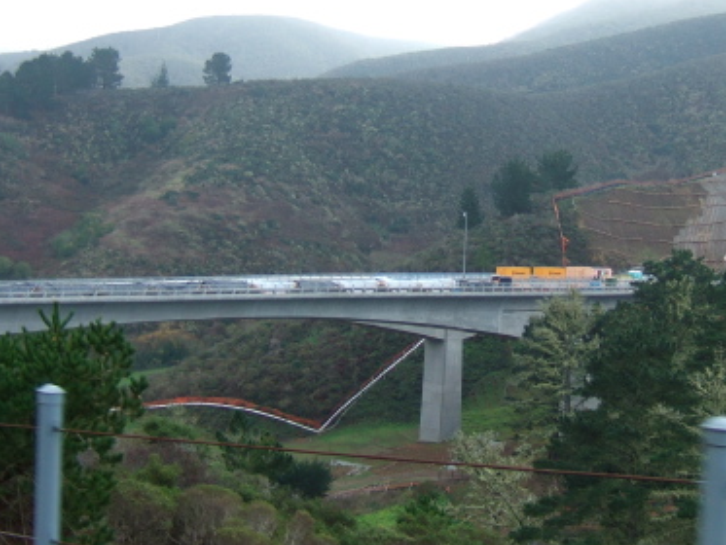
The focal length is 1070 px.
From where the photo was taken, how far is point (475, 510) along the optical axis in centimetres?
2298

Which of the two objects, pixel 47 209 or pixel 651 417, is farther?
pixel 47 209

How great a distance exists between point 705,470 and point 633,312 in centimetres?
2807

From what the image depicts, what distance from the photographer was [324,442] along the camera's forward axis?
45375mm

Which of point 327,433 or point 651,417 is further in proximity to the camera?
point 327,433

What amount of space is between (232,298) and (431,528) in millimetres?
27625

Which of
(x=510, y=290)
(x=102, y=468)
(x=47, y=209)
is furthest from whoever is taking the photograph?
(x=47, y=209)

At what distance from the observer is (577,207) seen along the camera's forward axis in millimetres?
65258

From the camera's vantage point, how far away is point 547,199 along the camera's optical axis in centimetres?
6857

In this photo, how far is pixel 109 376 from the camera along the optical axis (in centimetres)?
873

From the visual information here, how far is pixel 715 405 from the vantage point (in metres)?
22.8

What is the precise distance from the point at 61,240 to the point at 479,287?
36.8 meters

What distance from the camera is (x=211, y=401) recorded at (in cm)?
4818

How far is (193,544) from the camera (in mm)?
9487

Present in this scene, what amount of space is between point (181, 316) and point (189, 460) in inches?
1072

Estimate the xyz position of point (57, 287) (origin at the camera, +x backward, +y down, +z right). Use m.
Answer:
(-38.53, 0.51, -10.78)

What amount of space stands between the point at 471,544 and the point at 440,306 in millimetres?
31730

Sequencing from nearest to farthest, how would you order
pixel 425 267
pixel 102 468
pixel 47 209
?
pixel 102 468 → pixel 425 267 → pixel 47 209

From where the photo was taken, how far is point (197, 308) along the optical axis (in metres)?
40.1

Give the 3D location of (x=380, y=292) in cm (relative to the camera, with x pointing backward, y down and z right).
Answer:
(-4400, 84, 73)

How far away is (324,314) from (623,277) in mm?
15122

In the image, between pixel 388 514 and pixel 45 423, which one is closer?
pixel 45 423

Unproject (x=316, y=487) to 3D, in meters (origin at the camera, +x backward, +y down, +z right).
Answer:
(-27.77, 5.54, -1.19)
